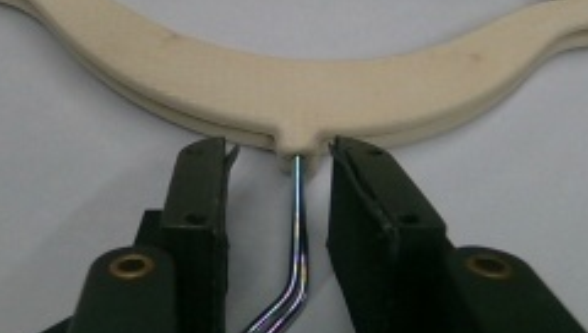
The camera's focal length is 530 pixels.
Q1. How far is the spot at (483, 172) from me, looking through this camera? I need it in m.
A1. 0.126 m

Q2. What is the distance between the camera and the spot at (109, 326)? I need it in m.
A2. 0.054 m

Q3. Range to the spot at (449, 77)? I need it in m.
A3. 0.129 m

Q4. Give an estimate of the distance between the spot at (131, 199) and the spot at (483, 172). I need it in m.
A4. 0.079 m

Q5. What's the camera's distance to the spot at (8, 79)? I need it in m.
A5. 0.116 m

